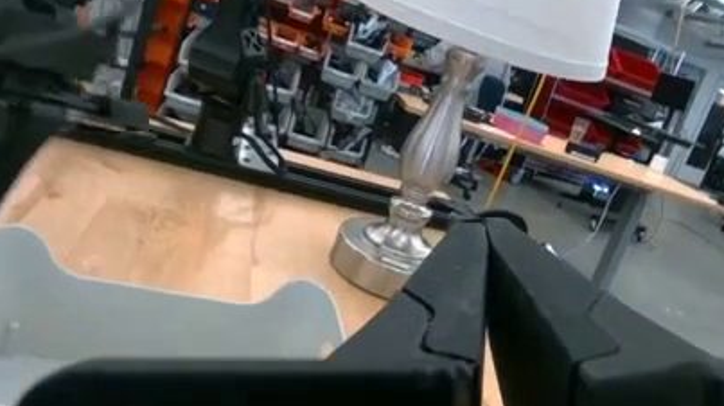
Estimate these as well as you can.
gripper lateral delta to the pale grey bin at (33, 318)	left: 22.0 cm
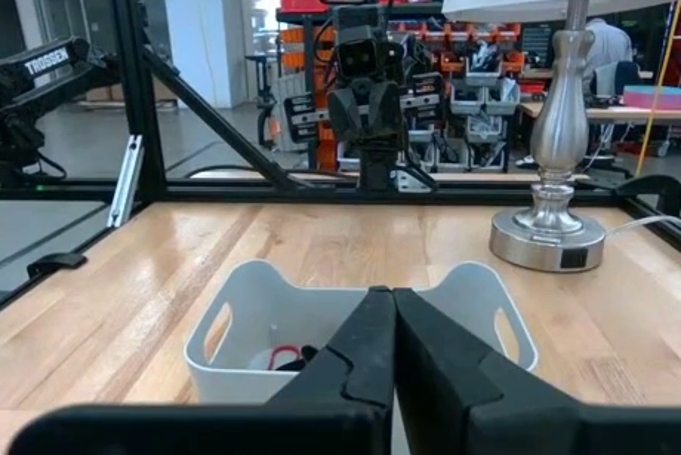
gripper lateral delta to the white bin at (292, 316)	left: 4.9 cm
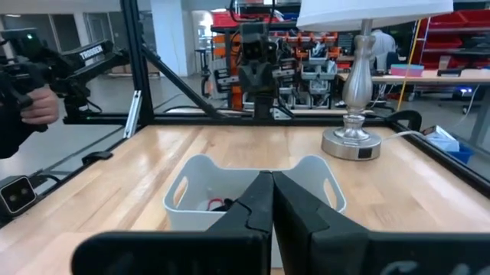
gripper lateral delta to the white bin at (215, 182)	left: 5.6 cm
